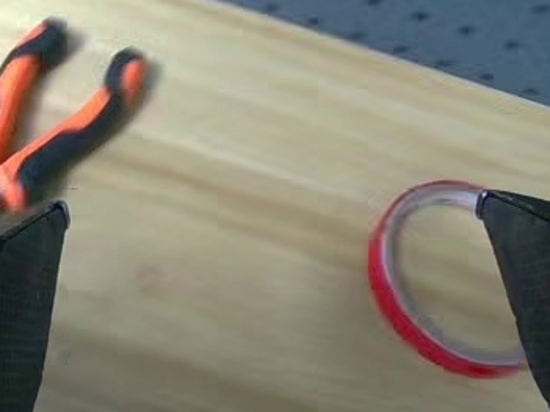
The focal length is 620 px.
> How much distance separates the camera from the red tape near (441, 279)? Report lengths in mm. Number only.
272
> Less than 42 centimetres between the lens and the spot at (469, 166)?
Yes.
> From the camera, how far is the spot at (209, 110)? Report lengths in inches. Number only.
11.3
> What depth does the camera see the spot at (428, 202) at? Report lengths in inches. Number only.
11.2
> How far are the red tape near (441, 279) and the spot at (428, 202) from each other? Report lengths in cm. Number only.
3.5
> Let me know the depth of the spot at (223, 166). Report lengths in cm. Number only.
27.3
